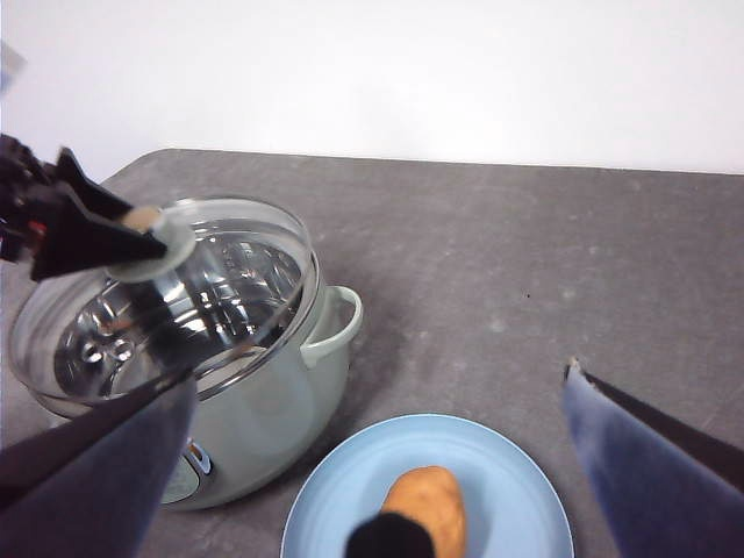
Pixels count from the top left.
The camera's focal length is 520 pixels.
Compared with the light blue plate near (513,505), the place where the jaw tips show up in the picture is higher.
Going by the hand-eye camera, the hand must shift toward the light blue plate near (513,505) down.
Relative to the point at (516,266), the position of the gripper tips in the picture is lower.
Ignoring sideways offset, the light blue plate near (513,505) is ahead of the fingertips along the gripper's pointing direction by 0.19 metres.
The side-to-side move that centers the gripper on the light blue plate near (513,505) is 0.10 metres to the right.
